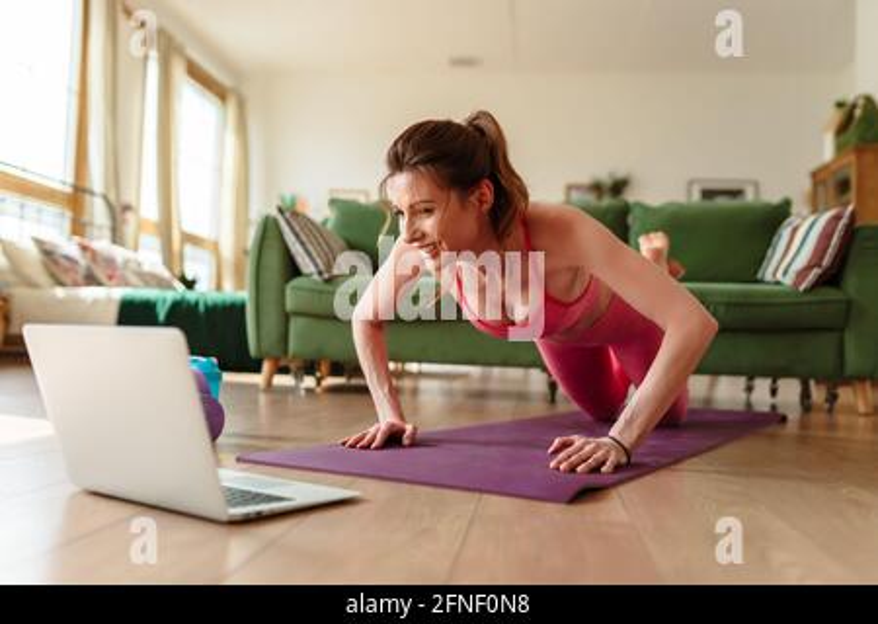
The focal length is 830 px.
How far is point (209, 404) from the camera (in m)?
1.776
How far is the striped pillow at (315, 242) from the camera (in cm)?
339.5
